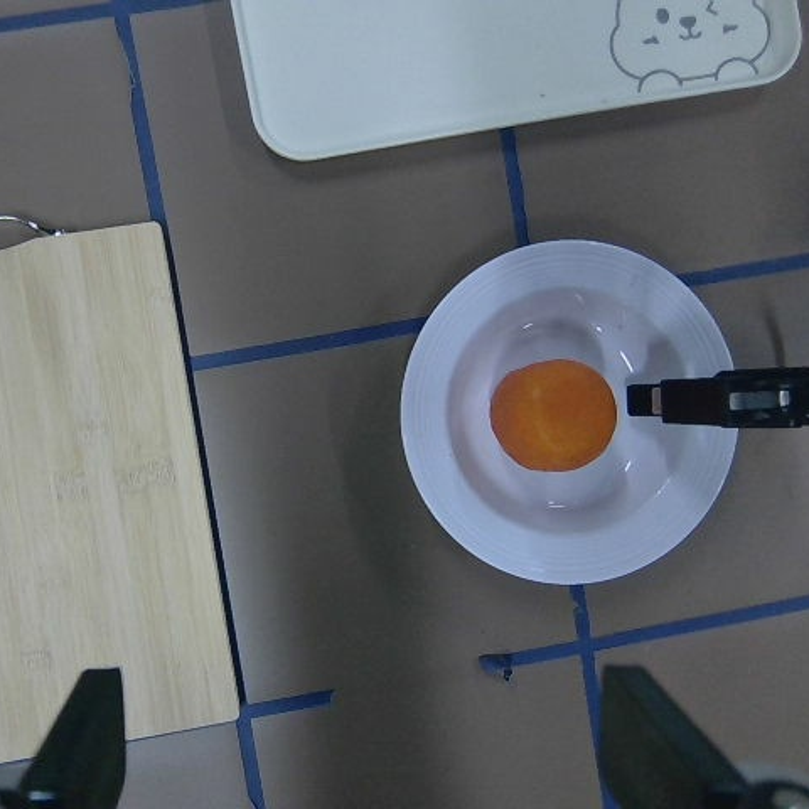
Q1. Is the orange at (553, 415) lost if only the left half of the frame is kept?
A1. Yes

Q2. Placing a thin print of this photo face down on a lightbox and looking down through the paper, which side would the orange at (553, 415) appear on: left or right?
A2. Left

